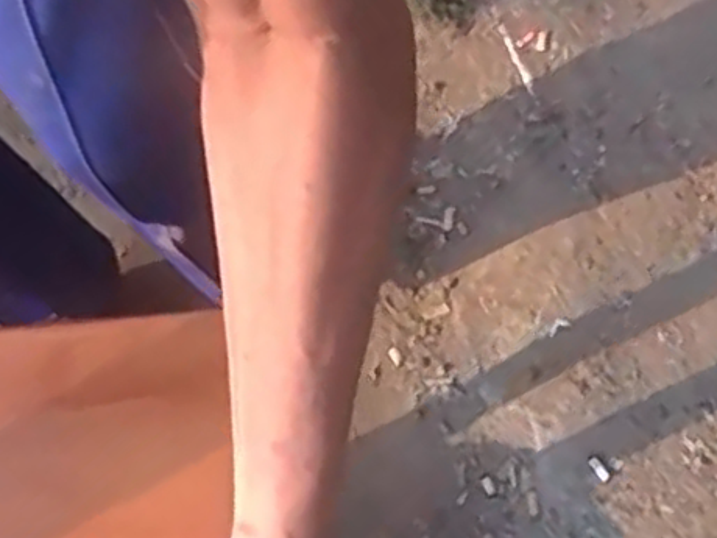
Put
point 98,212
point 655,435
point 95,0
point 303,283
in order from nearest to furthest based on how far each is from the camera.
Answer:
point 303,283 < point 95,0 < point 655,435 < point 98,212

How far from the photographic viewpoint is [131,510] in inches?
19.32

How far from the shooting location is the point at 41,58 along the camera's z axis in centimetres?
57.5

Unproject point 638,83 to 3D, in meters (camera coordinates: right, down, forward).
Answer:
(0.323, -0.215, 1.064)

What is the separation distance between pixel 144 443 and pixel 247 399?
5.15 inches

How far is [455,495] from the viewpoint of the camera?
95.3 centimetres

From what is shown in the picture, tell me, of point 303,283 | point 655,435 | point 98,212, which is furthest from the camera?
point 98,212

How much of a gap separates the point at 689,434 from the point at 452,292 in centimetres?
29.0

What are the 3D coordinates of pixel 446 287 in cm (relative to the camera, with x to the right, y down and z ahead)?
(9.8, 2.0, 104.4)

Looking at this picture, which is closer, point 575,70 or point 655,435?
point 655,435

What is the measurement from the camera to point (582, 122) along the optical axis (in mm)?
1063

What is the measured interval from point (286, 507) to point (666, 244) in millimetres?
713

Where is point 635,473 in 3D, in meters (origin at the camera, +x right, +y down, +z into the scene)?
(0.267, 0.198, 0.904)

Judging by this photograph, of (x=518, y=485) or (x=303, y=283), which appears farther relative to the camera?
(x=518, y=485)

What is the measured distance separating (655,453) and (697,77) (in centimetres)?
43.7

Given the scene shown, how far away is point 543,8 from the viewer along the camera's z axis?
111.3 centimetres

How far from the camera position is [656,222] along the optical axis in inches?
39.48

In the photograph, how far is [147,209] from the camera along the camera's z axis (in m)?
0.692

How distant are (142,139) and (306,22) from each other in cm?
35.4

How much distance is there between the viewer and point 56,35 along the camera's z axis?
1.864 ft

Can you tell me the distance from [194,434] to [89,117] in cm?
22.4

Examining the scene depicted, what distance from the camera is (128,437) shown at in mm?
511

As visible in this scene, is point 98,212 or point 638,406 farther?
point 98,212
